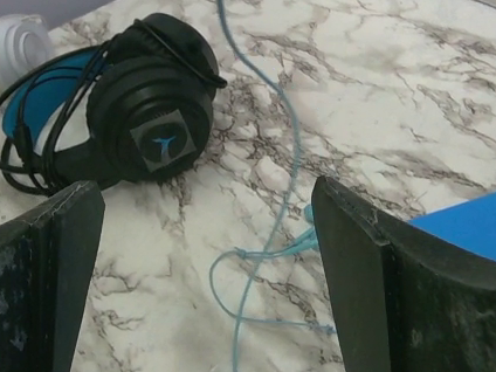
required lateral move for the black headphones at pixel <152, 78>	Left
the black headphones at pixel <152, 78> depth along approach from fingertips	6.5 inches
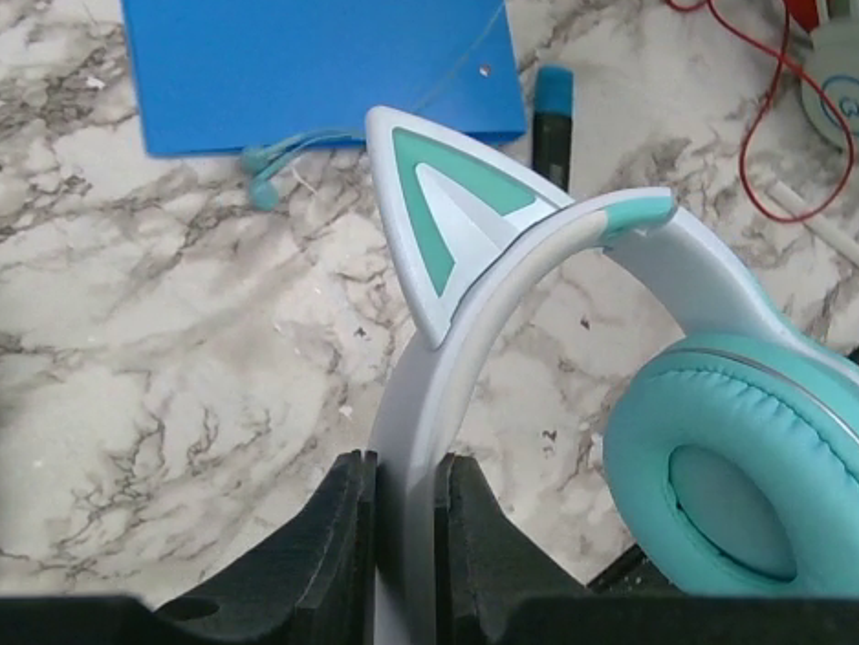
the cat ear at pixel <458, 198> depth along approach from fingertips	1.9 inches
